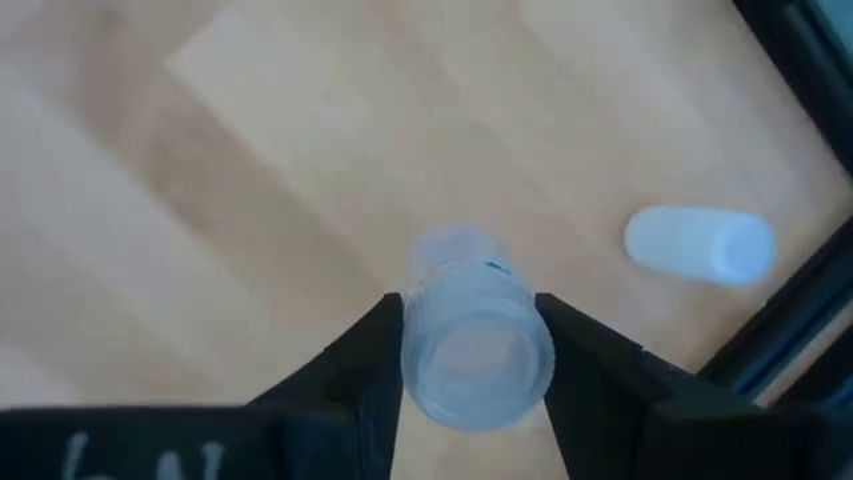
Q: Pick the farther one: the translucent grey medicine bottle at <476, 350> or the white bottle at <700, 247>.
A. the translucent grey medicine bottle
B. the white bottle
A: B. the white bottle
